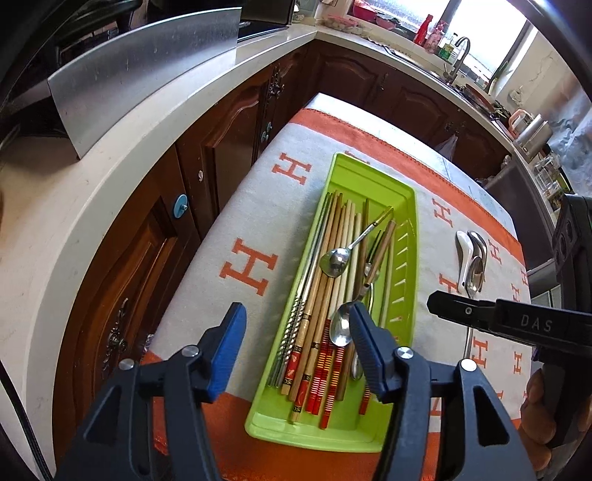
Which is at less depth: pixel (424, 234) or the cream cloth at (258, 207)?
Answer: the cream cloth at (258, 207)
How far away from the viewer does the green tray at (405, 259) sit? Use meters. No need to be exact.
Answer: about 0.23 m
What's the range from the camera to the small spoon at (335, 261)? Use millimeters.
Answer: about 227 mm
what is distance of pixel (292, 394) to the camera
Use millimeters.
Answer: about 167 mm
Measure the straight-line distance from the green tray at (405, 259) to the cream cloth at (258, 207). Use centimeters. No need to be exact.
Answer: about 17 cm
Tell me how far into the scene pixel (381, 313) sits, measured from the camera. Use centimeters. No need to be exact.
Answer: about 22 cm
